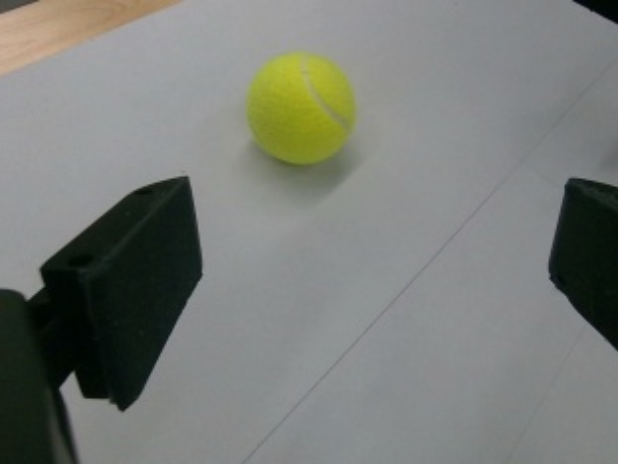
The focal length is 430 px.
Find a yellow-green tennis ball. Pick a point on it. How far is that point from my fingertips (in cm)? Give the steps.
Where the fingertips would meet: pixel (367, 219), depth ≈ 10.8 cm
Yellow-green tennis ball: pixel (300, 98), depth ≈ 23.4 cm
Forward = object depth - fingertip depth = 23.4 - 10.8 = 12.6 cm
Right of the fingertips ≈ -3.1 cm
Down from the fingertips ≈ -7.2 cm
Distance = sqrt(forward^2 + right^2 + down^2) = sqrt(12.6^2 + (-3.1)^2 + (-7.2)^2) = 14.8 cm
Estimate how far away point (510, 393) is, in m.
0.226
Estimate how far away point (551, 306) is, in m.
0.257
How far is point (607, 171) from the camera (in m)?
0.325
